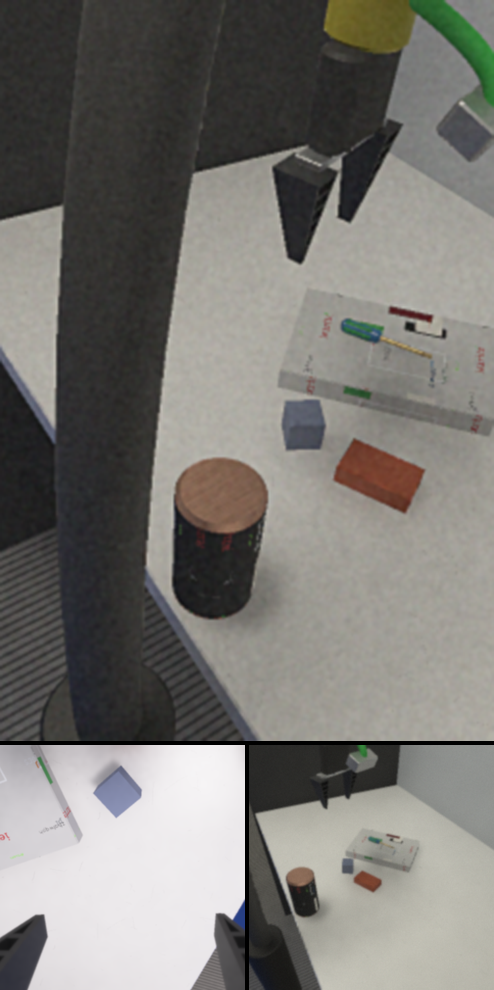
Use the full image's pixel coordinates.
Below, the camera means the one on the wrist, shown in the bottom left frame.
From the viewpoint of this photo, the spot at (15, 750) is 31.5 centimetres away.
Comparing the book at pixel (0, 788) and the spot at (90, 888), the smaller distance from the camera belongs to the book at pixel (0, 788).
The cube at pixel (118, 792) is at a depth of 31.6 centimetres.
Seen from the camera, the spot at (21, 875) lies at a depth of 40.7 centimetres.
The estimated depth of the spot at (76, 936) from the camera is 44.5 centimetres.
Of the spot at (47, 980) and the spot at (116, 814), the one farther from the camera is the spot at (47, 980).
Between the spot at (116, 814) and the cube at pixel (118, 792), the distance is 2.3 centimetres.
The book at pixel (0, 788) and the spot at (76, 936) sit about 21.4 centimetres from each other.
